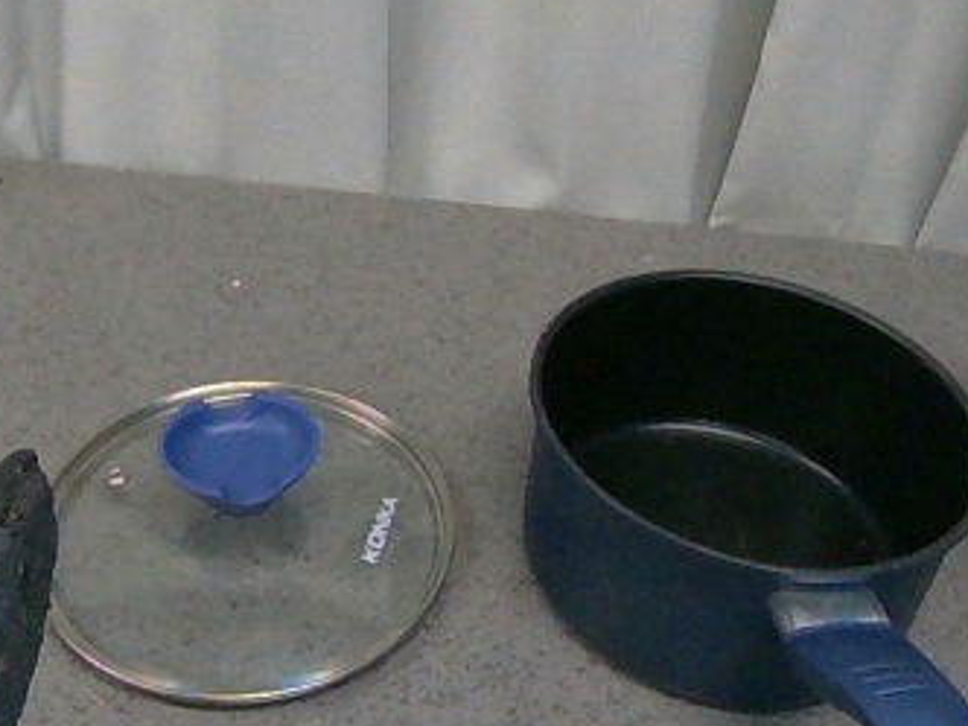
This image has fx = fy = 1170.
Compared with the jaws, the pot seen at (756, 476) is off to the right.
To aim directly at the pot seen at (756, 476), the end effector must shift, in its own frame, down.
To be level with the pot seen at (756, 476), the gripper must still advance 329mm.
